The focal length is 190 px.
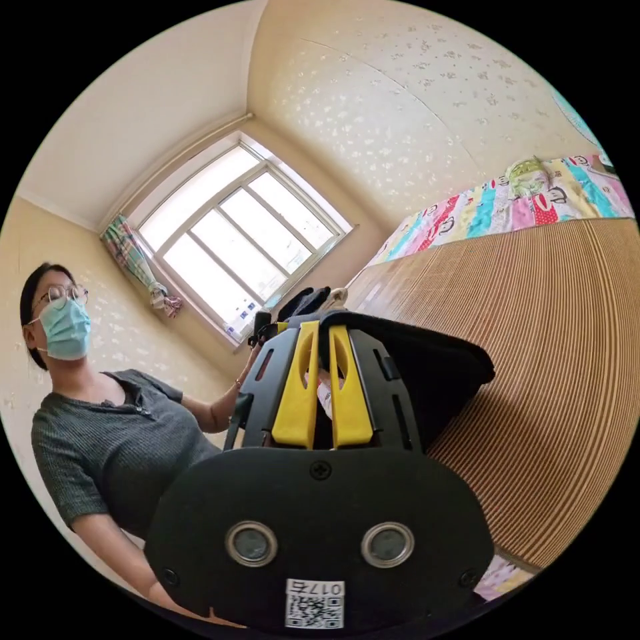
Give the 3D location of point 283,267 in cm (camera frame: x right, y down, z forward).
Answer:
(-35.5, -57.4, 178.2)

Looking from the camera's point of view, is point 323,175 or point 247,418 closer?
point 247,418

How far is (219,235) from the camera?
63.60 inches

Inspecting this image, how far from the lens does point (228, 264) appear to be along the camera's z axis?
5.445 ft

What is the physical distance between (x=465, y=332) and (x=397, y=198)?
5.053 feet

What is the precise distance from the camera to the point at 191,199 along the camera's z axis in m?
1.470

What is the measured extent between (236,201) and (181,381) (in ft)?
5.896

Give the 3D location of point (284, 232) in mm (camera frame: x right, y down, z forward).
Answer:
(-362, -959, 1770)

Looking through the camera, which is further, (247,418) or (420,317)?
(420,317)

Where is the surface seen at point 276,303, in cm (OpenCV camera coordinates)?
(-40.5, -21.2, 172.0)

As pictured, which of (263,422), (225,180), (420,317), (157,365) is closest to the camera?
(263,422)

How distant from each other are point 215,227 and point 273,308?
107.7 centimetres

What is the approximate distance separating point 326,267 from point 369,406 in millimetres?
1794

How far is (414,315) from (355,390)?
564mm

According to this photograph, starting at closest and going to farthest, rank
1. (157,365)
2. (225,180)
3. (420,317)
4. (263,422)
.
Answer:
(263,422) < (420,317) < (157,365) < (225,180)

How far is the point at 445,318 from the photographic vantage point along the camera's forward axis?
0.438 meters

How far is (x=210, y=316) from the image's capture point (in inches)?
64.13

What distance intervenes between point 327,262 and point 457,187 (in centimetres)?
129.9

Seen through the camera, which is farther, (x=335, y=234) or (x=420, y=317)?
(x=335, y=234)

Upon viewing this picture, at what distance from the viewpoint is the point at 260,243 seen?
5.639 feet

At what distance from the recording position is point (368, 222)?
1.753 metres

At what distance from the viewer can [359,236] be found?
1761mm

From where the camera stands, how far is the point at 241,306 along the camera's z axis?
171.2cm
